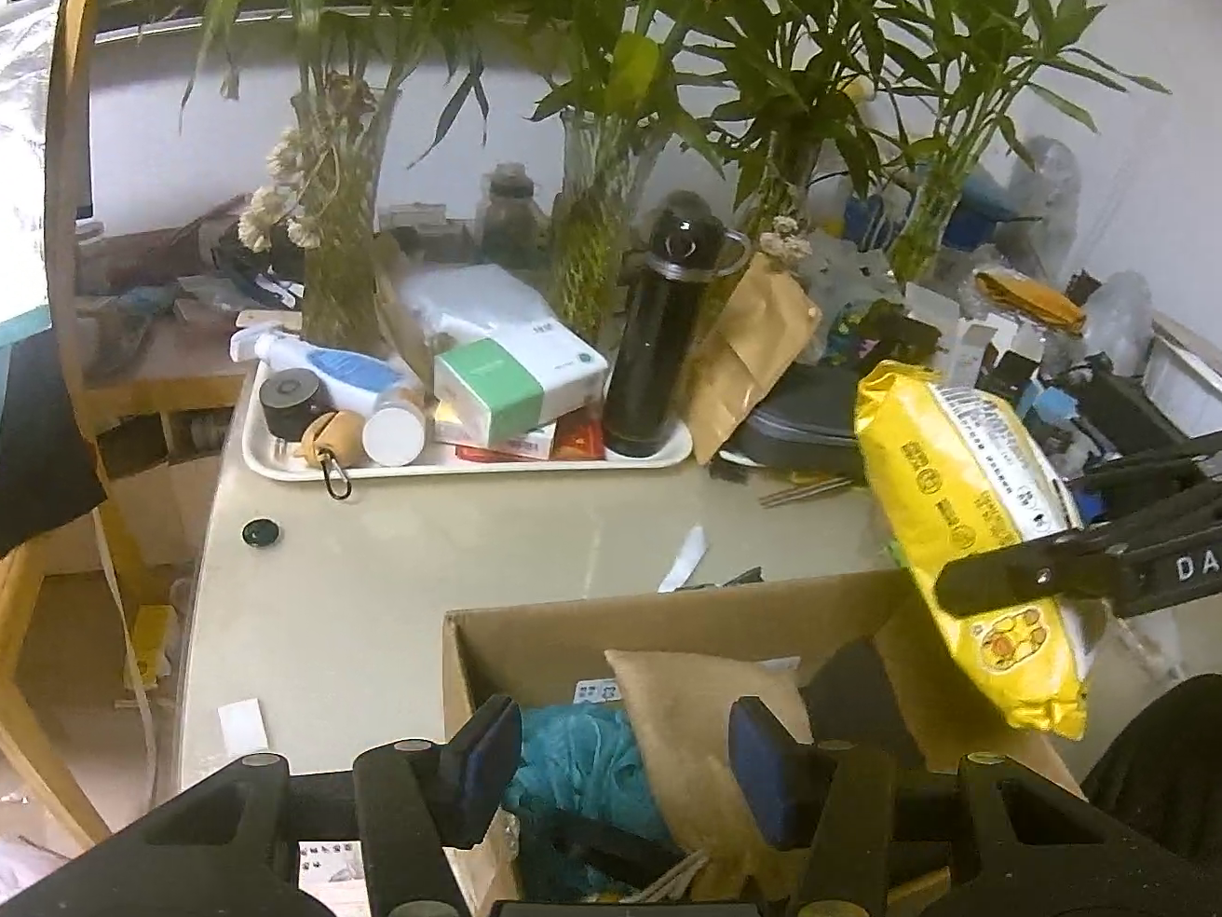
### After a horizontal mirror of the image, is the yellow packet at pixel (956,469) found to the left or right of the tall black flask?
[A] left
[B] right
A

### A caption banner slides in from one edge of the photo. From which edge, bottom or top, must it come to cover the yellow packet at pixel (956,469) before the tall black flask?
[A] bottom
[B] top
A

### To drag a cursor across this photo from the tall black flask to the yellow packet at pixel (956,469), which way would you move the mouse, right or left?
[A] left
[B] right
B

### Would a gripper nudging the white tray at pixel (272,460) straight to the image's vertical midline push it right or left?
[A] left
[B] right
B

